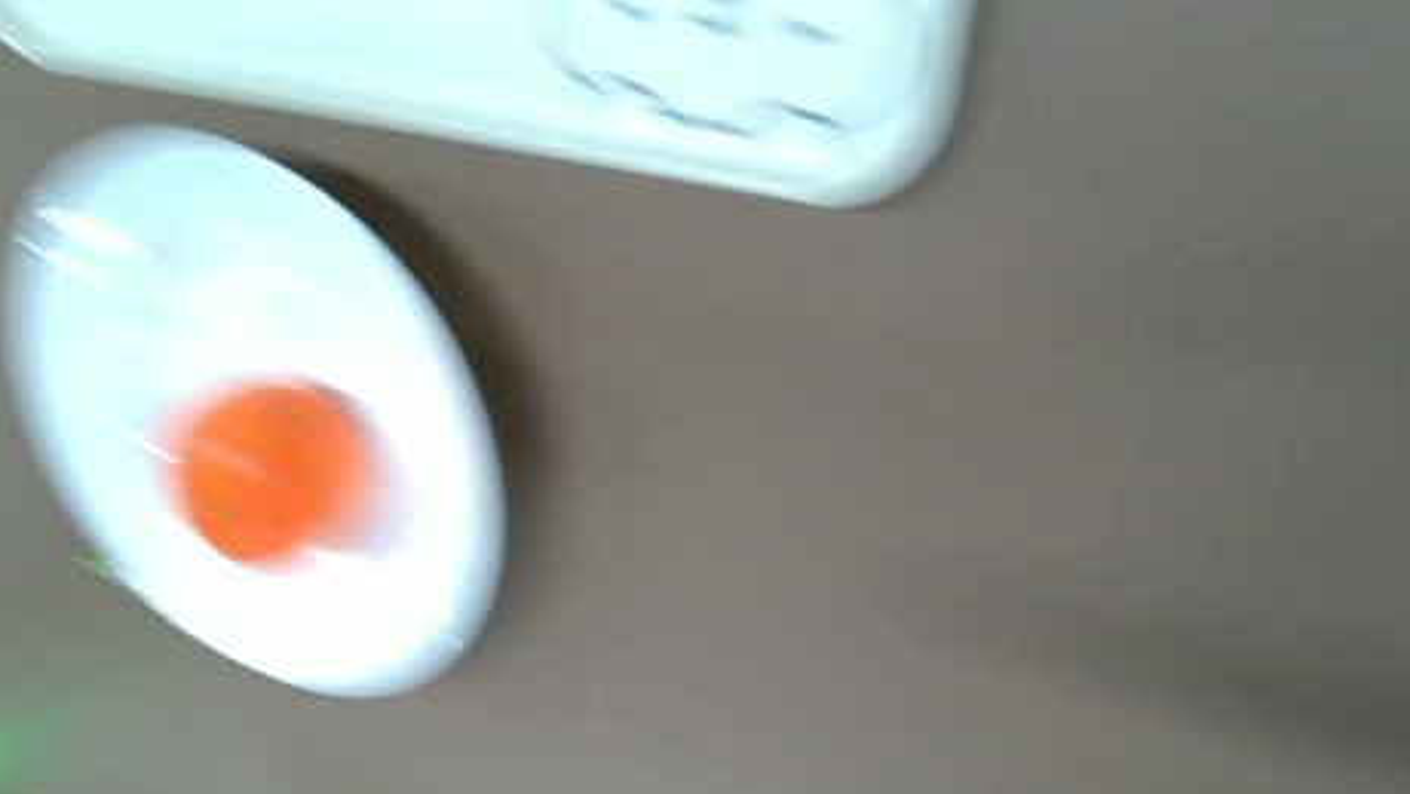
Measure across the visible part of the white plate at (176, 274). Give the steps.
Physical size ≈ 25.8 cm
Edge pixels: (77, 147), (429, 675)
Size in the image = √((429 − 77)² + (675 − 147)²) = 635 px
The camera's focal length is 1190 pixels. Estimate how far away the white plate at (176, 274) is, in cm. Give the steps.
Depth = focal length × physical size ÷ size in the image = 1190 × 25.8 ÷ 635 = 48.3 cm
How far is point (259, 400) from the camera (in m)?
0.44
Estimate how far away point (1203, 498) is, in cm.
34.1
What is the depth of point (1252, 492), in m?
0.33
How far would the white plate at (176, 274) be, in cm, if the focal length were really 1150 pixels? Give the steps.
Depth = focal length × physical size ÷ size in the image = 1150 × 25.8 ÷ 635 = 46.7 cm
